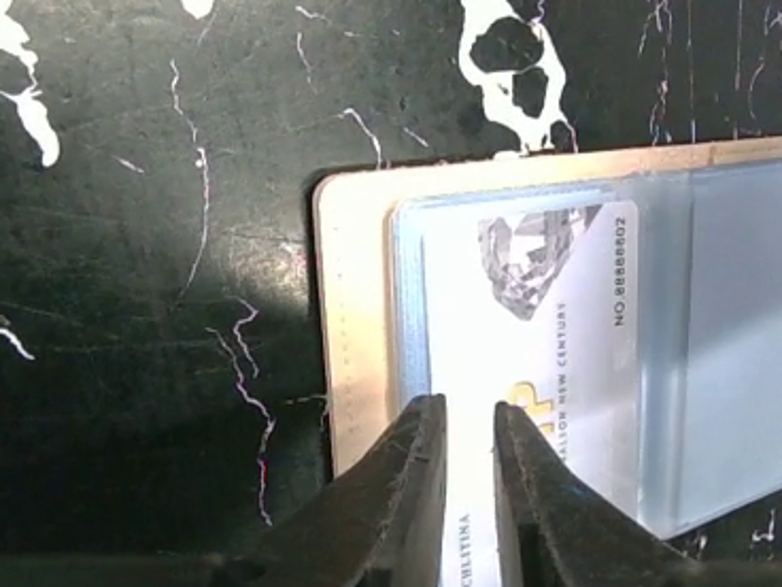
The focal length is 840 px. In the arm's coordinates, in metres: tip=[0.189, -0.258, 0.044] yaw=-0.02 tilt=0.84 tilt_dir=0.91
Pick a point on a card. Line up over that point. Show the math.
Card: pixel (528, 286)
Spot straight below the gripper: (406, 388)
Offset right in the picture: about 0.028 m
Offset up in the picture: about 0.019 m
Picture right, in the arm's axes = (cos(yaw), sin(yaw)) = (cos(-0.02), sin(-0.02)) = (1.000, -0.020)
Picture up, in the arm's axes = (-sin(yaw), cos(yaw)) = (0.020, 1.000)
Move = offset right * picture right + offset up * picture up = 0.028 * (1.000, -0.020) + 0.019 * (0.020, 1.000) = (0.028, 0.018) m
Target = tip + move = (0.189, -0.258) + (0.028, 0.018) = (0.217, -0.240) m
Distance to move = sqrt(0.028^2 + 0.018^2) = 0.033 m
Lined up to begin with (within 0.02 m)? 0.033 >= 0.02, so no
